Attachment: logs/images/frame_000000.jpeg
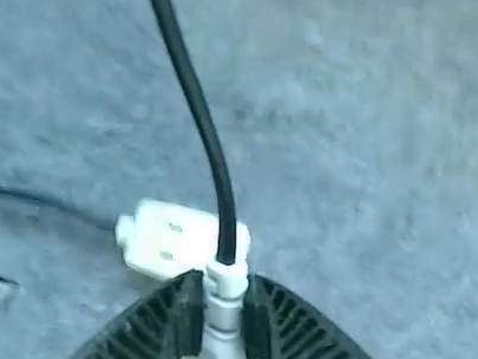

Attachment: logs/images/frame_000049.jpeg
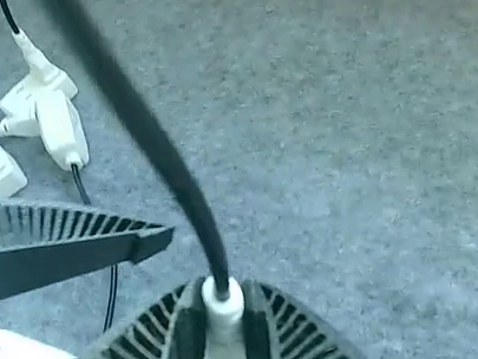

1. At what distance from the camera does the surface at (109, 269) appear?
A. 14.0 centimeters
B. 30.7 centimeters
B.
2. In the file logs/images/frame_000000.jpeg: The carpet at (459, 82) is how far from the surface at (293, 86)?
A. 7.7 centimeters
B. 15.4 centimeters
A.
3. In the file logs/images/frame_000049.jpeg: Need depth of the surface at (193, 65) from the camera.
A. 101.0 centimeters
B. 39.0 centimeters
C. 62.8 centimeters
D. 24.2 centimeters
B.
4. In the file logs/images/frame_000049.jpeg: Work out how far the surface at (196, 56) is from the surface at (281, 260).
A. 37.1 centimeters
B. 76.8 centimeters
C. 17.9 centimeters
C.
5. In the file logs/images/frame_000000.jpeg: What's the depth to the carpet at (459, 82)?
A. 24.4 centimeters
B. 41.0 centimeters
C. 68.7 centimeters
A.
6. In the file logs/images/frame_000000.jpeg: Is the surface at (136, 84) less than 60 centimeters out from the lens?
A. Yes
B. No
A.
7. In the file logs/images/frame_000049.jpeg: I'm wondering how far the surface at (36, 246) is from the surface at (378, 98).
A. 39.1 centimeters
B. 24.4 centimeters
B.
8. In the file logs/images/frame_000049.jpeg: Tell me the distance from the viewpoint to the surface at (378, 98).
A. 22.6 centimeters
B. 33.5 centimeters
B.
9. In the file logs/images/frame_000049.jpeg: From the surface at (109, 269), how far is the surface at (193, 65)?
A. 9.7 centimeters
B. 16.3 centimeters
B.
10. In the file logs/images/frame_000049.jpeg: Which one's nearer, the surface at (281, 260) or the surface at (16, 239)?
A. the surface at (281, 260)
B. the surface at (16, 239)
B.
